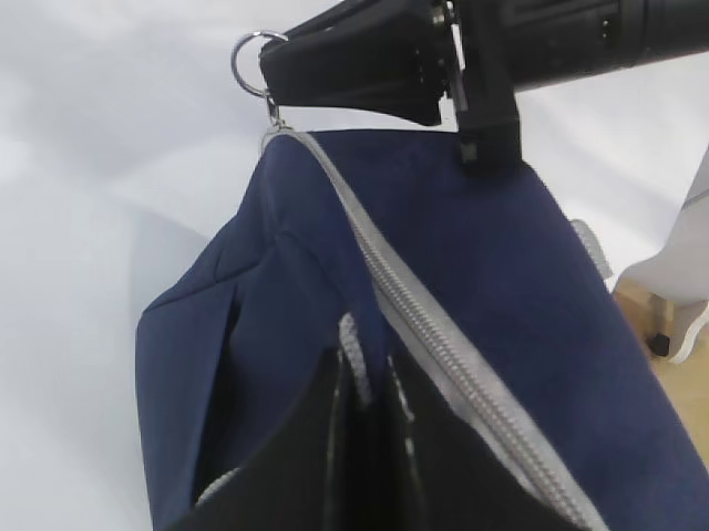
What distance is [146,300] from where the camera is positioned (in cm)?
33.7

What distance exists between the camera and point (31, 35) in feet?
1.284

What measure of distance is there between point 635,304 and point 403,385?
5.318 ft

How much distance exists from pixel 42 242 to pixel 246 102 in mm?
171

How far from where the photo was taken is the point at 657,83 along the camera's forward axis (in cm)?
56.2

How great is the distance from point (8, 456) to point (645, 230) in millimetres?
493

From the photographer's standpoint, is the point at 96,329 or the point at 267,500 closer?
the point at 267,500

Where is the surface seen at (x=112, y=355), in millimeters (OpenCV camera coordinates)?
(-141, 63, 320)

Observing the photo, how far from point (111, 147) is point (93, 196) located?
0.038 metres

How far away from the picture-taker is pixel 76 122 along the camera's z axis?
0.373 meters

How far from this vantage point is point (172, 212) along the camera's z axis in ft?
1.191

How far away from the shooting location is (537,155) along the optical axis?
1.555 feet

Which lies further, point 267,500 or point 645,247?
point 645,247

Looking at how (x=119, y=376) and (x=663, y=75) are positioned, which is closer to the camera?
(x=119, y=376)

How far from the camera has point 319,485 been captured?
7.0 cm

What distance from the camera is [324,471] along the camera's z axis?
73 millimetres

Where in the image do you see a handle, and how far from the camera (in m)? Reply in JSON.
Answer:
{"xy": [351, 352], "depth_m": 0.109}

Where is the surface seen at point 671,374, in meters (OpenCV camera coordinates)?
(0.850, 0.342, 1.473)
